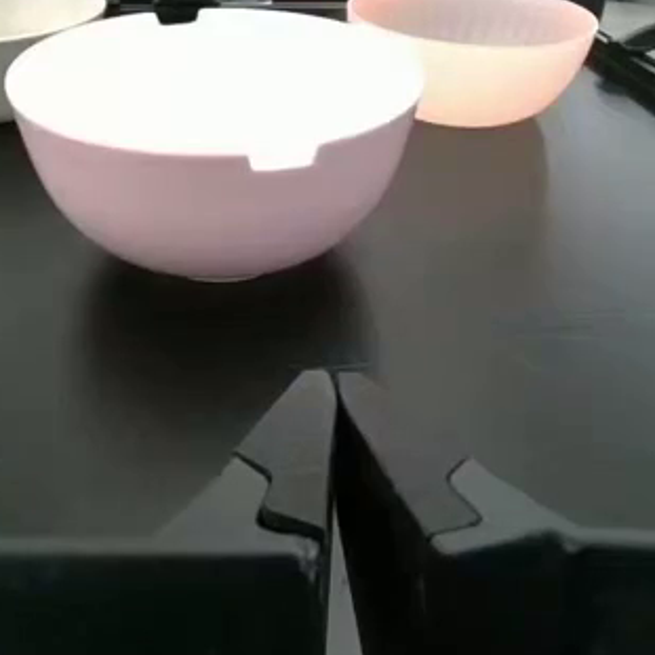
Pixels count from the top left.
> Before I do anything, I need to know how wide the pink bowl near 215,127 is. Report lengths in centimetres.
approx. 16.0 cm
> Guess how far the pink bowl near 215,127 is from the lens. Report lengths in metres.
approx. 0.391 m
